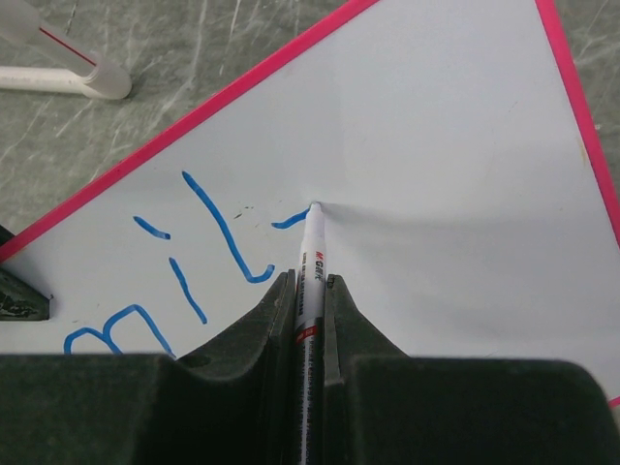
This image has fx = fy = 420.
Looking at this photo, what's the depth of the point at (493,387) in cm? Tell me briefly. The camera is separated from the point at (493,387) by 3.2 cm.
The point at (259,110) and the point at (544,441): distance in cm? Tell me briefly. distance from the point at (259,110) to the point at (544,441) is roughly 15.4 cm
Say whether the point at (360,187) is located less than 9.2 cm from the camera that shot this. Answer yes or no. No
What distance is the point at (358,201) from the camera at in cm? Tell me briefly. From the viewpoint of this photo, the point at (358,201) is 18.1 cm away.
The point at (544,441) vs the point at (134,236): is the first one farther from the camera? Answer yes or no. No
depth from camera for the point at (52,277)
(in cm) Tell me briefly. The z-distance from the camera to the point at (52,277) is 20.2 cm.
